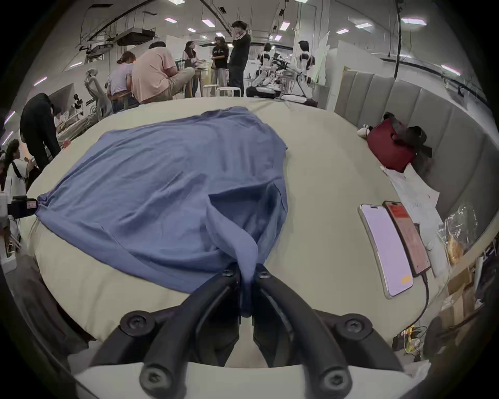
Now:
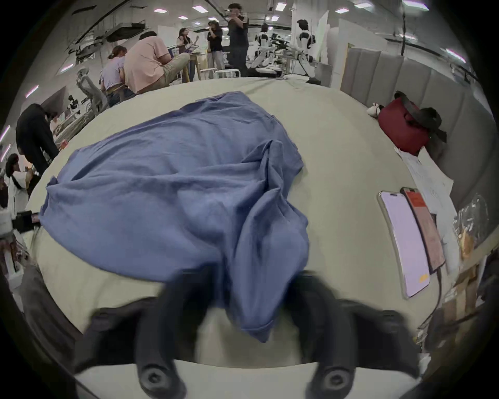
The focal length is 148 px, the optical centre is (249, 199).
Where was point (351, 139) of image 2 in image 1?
[339, 159]
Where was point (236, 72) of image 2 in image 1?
[237, 90]
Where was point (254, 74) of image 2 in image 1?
[254, 94]
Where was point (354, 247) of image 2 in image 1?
[335, 248]
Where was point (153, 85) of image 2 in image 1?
[158, 97]
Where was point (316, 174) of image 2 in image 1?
[304, 188]
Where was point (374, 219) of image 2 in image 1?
[354, 226]
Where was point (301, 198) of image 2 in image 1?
[289, 208]
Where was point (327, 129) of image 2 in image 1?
[317, 150]
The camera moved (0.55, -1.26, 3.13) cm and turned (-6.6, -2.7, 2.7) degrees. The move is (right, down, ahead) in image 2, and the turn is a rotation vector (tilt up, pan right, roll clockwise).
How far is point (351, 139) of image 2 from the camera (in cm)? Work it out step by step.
Match in image 1: (339, 159)
Lens distortion: too large to triangulate
Depth by eye ≈ 24.9 cm
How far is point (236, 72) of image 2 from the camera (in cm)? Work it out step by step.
Match in image 1: (237, 90)
Lens distortion: too large to triangulate
Depth by eye ≈ 143.3 cm
